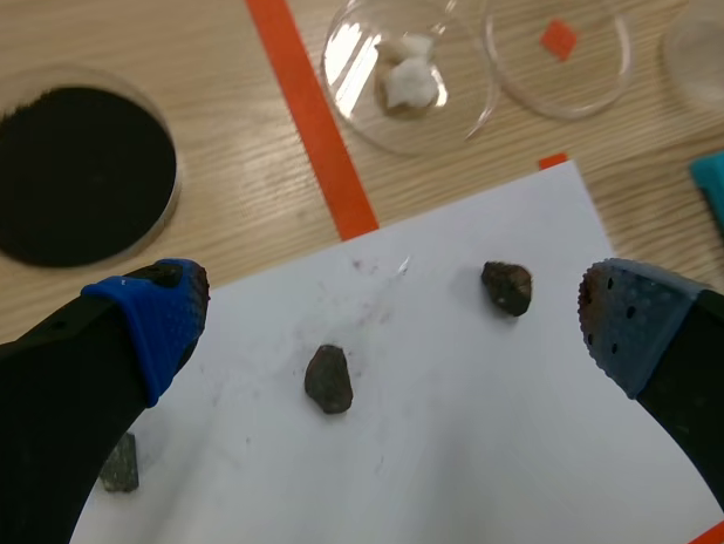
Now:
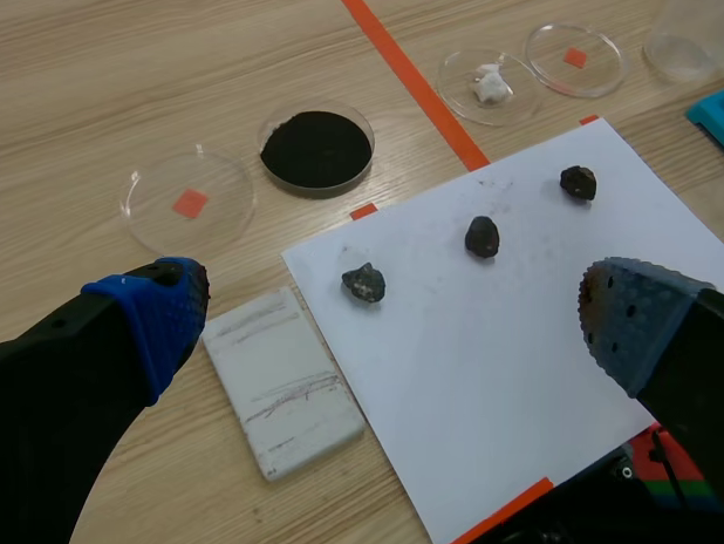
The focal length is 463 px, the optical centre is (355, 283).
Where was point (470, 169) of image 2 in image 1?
[344, 236]
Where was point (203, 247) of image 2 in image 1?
out of view
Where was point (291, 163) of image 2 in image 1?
[23, 195]
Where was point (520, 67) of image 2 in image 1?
[469, 45]
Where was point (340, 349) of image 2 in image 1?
out of view
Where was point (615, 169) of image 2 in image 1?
[569, 256]
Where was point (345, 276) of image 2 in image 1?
hidden
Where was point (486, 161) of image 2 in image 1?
[374, 223]
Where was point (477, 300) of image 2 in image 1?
[303, 482]
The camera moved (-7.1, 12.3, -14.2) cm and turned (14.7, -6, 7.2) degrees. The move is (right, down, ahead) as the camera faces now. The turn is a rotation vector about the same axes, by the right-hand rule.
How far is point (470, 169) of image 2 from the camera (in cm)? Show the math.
Match in image 1: (344, 236)
Lens distortion: small
Corrected for the turn = (344, 236) rotated by (-14.7, 6, -7.2) degrees = (394, 354)
Shift in y = 354 - 169 = 185 px
Pixels from centre = 354 - 283 = 71 px
Depth = (focal length · move down - pixels from centre · move ahead) / shift = (463 · 12.3 - 71 · (-14.2)) / 185 = (5694.9 - (-1008.2)) / 185 = 6703.1 / 185 = 36.2 cm
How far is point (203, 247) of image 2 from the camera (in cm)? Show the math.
Match in image 1: out of view, so can't triangulate
Depth by eye ≈ 31.8 cm
